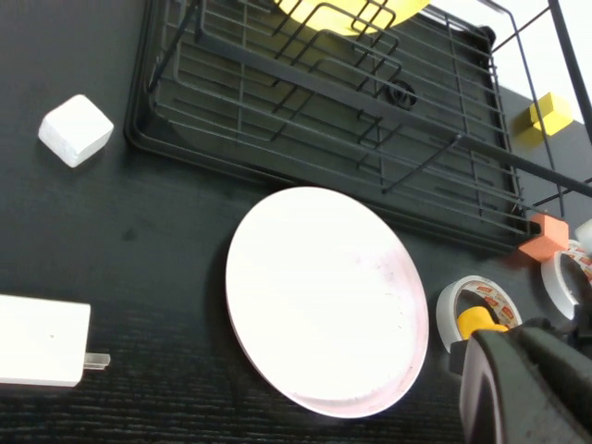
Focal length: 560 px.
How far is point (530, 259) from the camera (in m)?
0.64
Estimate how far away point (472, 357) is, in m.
0.11
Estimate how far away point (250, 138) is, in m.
0.50
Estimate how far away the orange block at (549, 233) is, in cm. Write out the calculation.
Physical size: about 5.1 cm
Edges: (538, 260), (556, 218)
Size in the image = sqrt((556 - 538)^2 + (260 - 218)^2) = 46 px
Depth = focal length * physical size / size in the image = 560 * 5.1 / 46 = 62.1 cm
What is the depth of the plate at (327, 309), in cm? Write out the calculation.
Physical size: about 19.5 cm
Edges: (273, 195), (380, 411)
Size in the image = sqrt((380 - 273)^2 + (411 - 195)^2) = 241 px
Depth = focal length * physical size / size in the image = 560 * 19.5 / 241 = 45.3 cm
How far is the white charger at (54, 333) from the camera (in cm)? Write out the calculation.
Physical size: about 5.0 cm
Edges: (52, 384), (56, 301)
Size in the image = sqrt((56 - 52)^2 + (384 - 301)^2) = 83 px
Depth = focal length * physical size / size in the image = 560 * 5.0 / 83 = 33.7 cm
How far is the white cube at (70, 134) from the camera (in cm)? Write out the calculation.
Physical size: about 4.5 cm
Edges: (54, 151), (97, 108)
Size in the image = sqrt((97 - 54)^2 + (151 - 108)^2) = 61 px
Depth = focal length * physical size / size in the image = 560 * 4.5 / 61 = 41.3 cm
